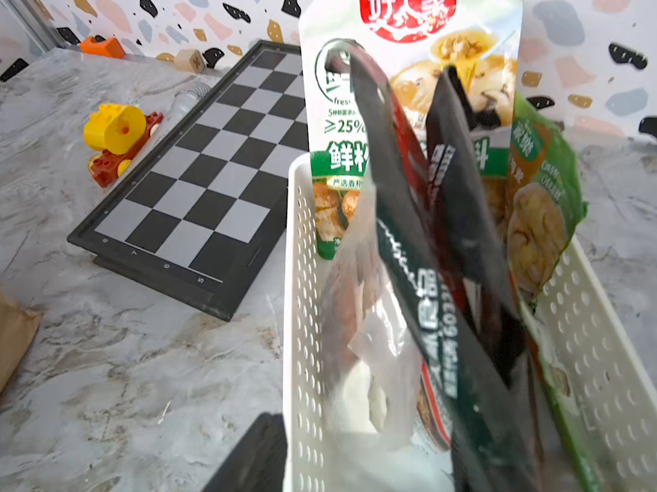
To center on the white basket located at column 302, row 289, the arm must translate left.
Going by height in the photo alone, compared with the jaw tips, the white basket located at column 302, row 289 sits higher.
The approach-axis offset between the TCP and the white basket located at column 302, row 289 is 17.8 centimetres.
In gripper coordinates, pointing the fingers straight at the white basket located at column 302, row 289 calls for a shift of 5.5 centimetres left and 9.2 centimetres down.
